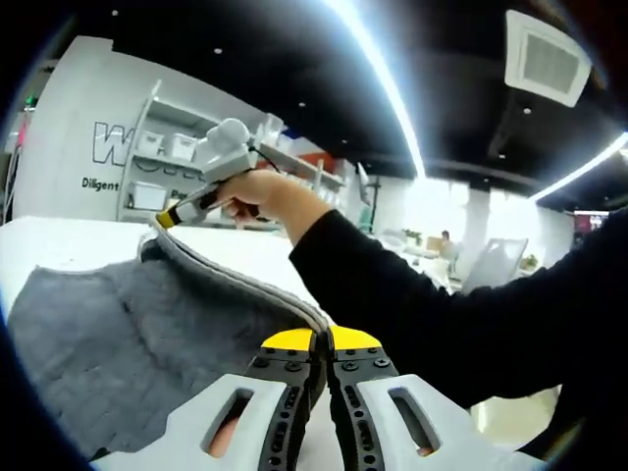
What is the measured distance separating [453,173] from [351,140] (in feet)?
8.475

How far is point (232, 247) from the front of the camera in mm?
697

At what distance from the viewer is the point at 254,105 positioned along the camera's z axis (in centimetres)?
284.0

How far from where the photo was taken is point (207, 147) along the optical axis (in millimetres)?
226

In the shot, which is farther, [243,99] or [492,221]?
[492,221]

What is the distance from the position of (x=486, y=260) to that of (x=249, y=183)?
1.184 m

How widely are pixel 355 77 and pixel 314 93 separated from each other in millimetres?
741

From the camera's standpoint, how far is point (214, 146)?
225 mm

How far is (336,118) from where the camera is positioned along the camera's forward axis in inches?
126.60

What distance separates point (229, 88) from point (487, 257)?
3556 millimetres

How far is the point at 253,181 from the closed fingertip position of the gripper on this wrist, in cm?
19.1

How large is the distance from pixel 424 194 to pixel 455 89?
2988mm

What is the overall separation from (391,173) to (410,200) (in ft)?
2.888

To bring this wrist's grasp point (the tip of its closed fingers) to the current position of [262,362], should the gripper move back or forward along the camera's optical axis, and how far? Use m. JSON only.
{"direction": "back", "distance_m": 0.054}

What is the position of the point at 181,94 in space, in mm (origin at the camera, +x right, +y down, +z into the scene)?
(-1777, -1828, 1800)

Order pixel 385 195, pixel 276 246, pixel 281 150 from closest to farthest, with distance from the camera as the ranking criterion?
pixel 276 246, pixel 281 150, pixel 385 195

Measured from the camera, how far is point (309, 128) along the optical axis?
3.603 meters

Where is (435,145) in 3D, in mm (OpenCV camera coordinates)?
(2300, -1751, 3337)

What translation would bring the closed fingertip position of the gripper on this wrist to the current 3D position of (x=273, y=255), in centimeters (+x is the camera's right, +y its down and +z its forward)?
(-15.0, 2.0, 58.1)

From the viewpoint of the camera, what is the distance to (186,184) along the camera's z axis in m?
2.162

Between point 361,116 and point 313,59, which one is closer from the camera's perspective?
point 313,59

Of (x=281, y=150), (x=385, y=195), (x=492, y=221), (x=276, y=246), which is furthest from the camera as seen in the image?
(x=385, y=195)

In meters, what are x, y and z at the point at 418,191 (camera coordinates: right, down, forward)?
(2.452, -1.055, 4.578)

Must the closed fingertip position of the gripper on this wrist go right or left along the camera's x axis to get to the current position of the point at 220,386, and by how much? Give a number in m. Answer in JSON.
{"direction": "left", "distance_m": 0.031}

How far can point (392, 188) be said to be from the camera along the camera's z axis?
16.260 feet

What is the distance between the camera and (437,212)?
166.90 inches

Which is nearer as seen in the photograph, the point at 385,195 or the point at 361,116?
the point at 361,116
